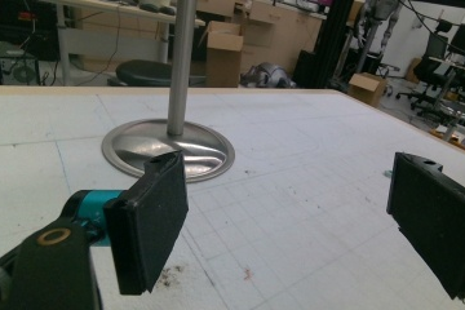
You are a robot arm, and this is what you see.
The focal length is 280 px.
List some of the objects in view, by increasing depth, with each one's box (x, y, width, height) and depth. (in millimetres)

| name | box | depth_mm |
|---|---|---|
| metal stand | [102, 0, 133, 182] | 329 |
| round stool | [115, 59, 57, 29] | 1180 |
| metal stand | [57, 5, 13, 80] | 1692 |
| cardboard box | [202, 21, 42, 67] | 2136 |
| cardboard box | [349, 72, 37, 35] | 2858 |
| metal stand | [355, 19, 26, 55] | 3318 |
| black office chair | [395, 34, 65, 76] | 3643 |

